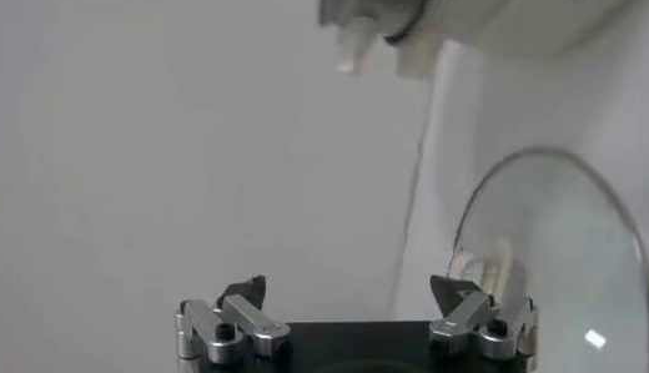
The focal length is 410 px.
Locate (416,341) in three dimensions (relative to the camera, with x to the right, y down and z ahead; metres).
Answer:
(0.036, 0.061, 0.162)

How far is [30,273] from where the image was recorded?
0.687m

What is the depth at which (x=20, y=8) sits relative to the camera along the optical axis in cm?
61.6

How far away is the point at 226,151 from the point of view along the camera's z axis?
2.225ft

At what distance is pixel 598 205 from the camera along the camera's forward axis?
1.000ft

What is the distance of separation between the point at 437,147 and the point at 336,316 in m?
0.354

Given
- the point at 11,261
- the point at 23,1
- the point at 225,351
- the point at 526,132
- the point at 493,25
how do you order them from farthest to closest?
the point at 11,261, the point at 23,1, the point at 526,132, the point at 493,25, the point at 225,351

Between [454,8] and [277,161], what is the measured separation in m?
0.433

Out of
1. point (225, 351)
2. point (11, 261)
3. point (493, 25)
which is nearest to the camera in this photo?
point (225, 351)

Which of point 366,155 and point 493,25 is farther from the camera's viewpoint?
point 366,155

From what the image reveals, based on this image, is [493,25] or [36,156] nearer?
[493,25]

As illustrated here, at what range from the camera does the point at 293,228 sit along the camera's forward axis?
2.341 feet

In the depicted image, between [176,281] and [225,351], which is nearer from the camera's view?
[225,351]

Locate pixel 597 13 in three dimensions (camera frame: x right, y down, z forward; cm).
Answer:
(19.7, -12.5, 29.7)

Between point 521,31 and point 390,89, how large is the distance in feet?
1.194

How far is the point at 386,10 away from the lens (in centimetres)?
31.9

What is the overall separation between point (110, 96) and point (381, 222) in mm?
490

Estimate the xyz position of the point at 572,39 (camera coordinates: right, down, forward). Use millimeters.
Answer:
(198, -118, 328)

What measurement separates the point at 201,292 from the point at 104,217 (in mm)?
206

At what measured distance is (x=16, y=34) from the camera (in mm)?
622

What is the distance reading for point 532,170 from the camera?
1.268ft

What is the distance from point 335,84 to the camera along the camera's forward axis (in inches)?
26.55

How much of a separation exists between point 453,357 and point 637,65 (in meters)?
0.264
